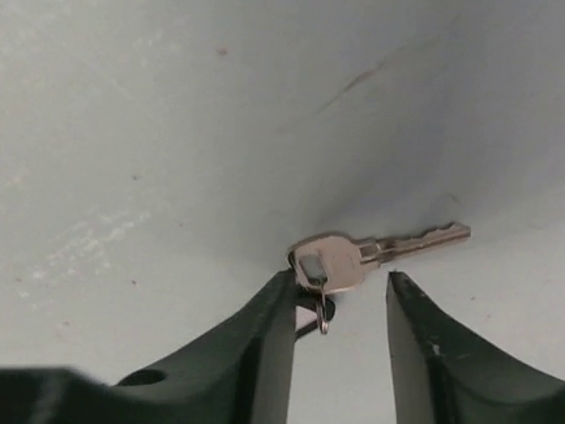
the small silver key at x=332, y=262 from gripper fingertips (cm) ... 1.5
